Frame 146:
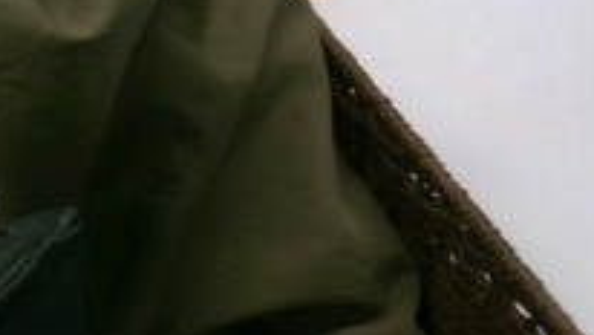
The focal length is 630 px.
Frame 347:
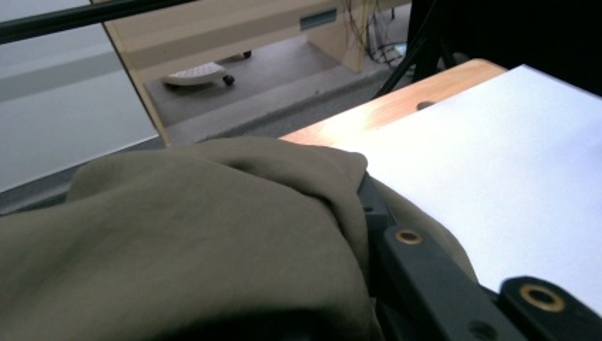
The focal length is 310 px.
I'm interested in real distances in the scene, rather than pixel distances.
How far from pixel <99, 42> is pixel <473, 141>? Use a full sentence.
The estimated distance from pixel <99, 42> to pixel <473, 141> is 125 centimeters.

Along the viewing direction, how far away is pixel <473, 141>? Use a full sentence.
From where the picture was taken, pixel <473, 141> is about 51 centimeters away.

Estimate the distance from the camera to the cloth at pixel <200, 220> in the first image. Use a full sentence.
The cloth at pixel <200, 220> in the first image sits 18 centimeters from the camera.

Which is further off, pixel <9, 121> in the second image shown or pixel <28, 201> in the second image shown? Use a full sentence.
For pixel <9, 121> in the second image shown versus pixel <28, 201> in the second image shown, the deeper object is pixel <28, 201> in the second image shown.

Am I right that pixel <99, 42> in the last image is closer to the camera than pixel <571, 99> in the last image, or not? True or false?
false

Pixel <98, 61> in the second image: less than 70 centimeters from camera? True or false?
false

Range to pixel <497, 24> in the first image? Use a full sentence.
Measured from the camera, pixel <497, 24> in the first image is 40 centimeters away.

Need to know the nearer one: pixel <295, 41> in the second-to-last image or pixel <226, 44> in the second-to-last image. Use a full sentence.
Of pixel <226, 44> in the second-to-last image and pixel <295, 41> in the second-to-last image, the one nearer the lens is pixel <226, 44> in the second-to-last image.

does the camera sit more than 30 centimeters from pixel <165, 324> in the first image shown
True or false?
false

